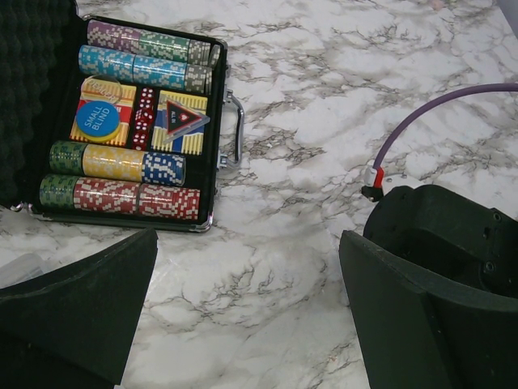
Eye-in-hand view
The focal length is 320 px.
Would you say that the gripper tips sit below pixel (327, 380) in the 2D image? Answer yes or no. no
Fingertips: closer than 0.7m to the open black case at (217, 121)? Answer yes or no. yes
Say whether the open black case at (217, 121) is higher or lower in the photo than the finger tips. higher
